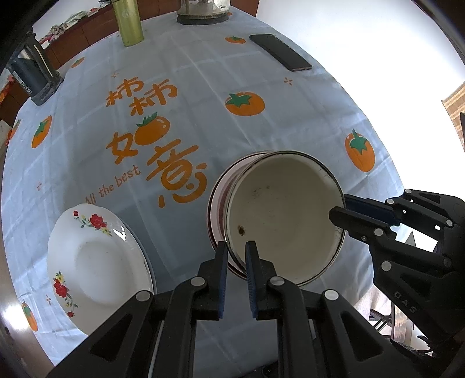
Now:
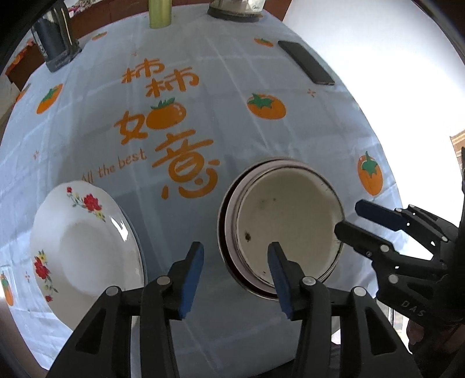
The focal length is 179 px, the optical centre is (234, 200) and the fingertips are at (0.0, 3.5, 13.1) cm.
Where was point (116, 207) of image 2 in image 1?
[120, 222]
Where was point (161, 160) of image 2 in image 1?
[153, 173]
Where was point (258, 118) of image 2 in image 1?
[238, 117]
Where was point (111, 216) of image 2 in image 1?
[116, 230]
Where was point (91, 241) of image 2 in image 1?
[103, 256]
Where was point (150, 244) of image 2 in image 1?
[154, 250]
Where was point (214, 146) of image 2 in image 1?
[200, 151]
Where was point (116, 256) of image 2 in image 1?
[126, 266]
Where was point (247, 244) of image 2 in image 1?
[241, 238]
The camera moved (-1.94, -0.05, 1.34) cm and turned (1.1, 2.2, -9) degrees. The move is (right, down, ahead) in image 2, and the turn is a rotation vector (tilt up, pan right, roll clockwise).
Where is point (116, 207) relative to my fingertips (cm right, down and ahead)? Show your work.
In image 1: (120, 222)
Lens distortion: too large to triangulate
Depth by eye ≈ 13.9 cm
Right of the camera ≈ -10.9 cm
Down from the camera ≈ 0.7 cm
Offset = (right, down, depth) - fingertips = (-10.9, 0.7, 13.9) - (0.0, 3.5, 13.1) = (-10.9, -2.8, 0.8) cm
Is that point where the fingertips would close? no
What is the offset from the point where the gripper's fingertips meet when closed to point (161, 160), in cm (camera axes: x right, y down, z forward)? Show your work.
In image 1: (153, 173)
Lens distortion: too large to triangulate
Depth by eye ≈ 19.7 cm
Right of the camera ≈ -8.7 cm
Down from the camera ≈ -4.7 cm
Offset = (right, down, depth) - fingertips = (-8.7, -4.7, 19.7) - (0.0, 3.5, 13.1) = (-8.7, -8.2, 6.6) cm
Is that point where the fingertips would close? no
